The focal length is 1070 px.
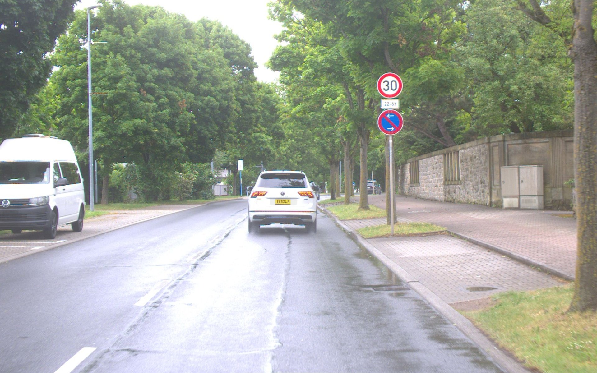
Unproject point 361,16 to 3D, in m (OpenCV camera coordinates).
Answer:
(1.66, -4.20, 27.12)

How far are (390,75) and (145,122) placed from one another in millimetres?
24734

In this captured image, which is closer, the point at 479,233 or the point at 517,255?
the point at 517,255

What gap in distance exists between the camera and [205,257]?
63.3 ft

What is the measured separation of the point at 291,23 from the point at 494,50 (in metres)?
7.17

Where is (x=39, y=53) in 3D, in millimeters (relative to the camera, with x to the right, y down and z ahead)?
(-6722, -3355, 27797)

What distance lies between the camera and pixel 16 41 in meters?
26.5

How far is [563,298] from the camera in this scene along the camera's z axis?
11754mm

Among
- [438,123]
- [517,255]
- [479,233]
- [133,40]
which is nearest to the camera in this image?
[517,255]

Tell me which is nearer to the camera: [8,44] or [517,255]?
[517,255]

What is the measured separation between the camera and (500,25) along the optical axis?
1377 inches

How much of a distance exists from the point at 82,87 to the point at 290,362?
43835 millimetres

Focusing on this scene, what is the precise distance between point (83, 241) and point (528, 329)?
52.7 feet

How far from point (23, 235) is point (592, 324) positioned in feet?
58.9

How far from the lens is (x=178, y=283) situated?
1463cm

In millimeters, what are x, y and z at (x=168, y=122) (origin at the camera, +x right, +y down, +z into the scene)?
(-6222, -2909, 51751)

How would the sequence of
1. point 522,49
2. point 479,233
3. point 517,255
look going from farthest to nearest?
point 522,49
point 479,233
point 517,255

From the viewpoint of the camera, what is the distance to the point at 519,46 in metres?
35.7

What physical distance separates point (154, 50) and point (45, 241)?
30628mm

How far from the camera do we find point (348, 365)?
8.62 metres

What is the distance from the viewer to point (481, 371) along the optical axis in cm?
823

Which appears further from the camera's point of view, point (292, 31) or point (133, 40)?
point (133, 40)

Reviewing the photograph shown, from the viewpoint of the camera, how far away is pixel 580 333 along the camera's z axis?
8984 millimetres
